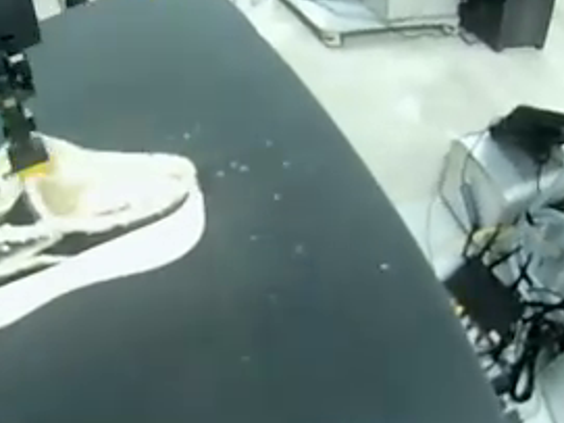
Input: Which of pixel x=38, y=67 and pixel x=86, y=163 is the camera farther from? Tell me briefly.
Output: Farther: pixel x=38, y=67
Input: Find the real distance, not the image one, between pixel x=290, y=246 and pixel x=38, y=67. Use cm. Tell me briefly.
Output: Somewhere around 47.3 centimetres.
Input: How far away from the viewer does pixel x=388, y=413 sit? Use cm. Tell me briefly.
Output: About 25.1 centimetres.
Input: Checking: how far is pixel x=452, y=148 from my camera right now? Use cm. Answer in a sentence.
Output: Pixel x=452, y=148 sits about 107.3 centimetres away.
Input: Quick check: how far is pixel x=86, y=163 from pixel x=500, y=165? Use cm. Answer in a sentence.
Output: It comes to 96.2 centimetres.
